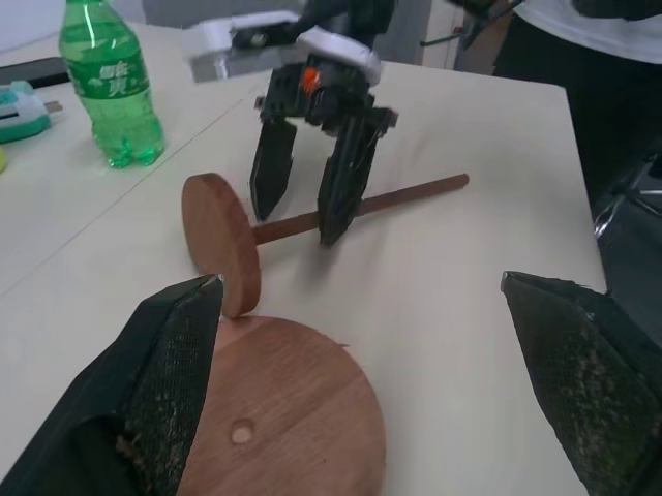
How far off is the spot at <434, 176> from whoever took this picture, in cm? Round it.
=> 39cm
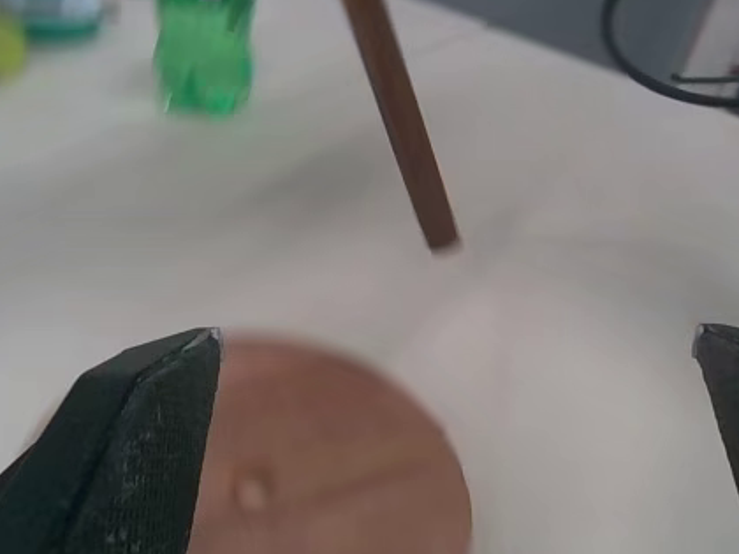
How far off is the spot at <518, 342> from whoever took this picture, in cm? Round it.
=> 32cm
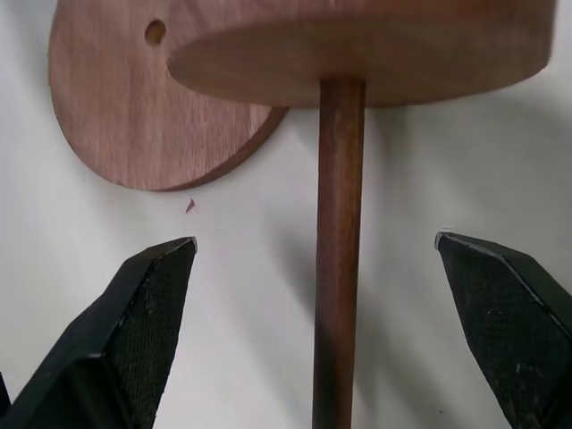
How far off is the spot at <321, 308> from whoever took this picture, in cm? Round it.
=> 9cm
